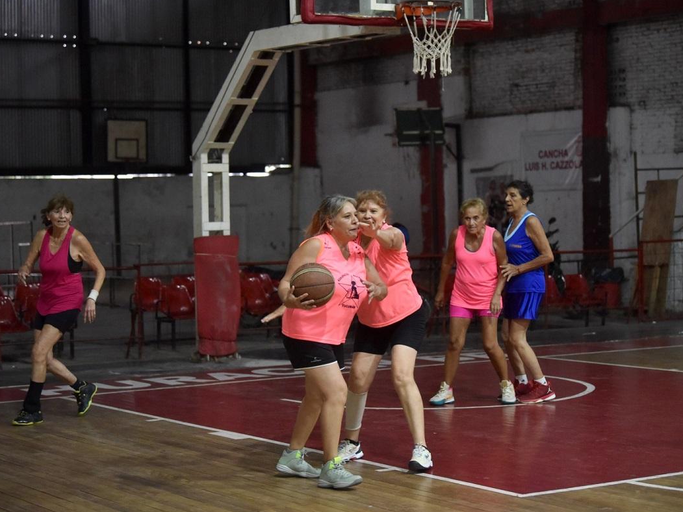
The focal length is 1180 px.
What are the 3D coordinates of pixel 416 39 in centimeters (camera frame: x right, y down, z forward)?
(80, -229, 1252)

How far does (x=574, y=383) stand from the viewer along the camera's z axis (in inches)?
501

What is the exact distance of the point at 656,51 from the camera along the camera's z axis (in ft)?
75.9

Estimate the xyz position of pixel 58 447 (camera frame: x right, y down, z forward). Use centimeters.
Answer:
(-227, 154, 953)

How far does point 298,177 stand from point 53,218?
816 inches

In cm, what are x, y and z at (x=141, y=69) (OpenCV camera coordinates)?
(-499, -464, 2956)

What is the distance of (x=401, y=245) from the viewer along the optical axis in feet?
28.4

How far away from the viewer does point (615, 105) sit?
78.0 ft

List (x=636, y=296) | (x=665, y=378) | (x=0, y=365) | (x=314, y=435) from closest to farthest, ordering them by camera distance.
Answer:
(x=314, y=435) < (x=665, y=378) < (x=0, y=365) < (x=636, y=296)

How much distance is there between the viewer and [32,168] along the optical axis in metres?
28.4

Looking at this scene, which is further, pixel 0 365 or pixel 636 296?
pixel 636 296

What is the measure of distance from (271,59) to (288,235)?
56.5 ft

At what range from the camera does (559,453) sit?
8.81 metres

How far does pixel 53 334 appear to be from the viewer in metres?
10.6

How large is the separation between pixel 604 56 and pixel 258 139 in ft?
34.0

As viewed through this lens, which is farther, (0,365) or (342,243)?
(0,365)

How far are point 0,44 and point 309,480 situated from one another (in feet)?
73.3

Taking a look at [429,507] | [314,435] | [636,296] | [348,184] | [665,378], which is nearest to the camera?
[429,507]

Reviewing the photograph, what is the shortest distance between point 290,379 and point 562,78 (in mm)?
13219

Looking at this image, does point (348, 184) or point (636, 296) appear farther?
point (348, 184)

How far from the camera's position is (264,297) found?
18.5 meters

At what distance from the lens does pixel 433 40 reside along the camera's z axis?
12.6 meters

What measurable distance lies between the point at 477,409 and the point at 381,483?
3.20 metres
